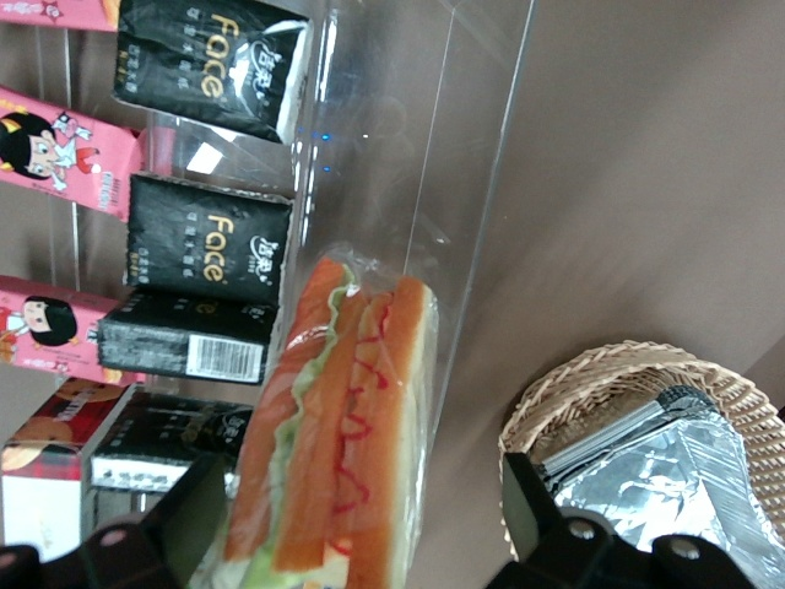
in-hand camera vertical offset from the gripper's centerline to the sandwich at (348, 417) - 20 millimetres up
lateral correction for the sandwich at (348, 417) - 4 millimetres left
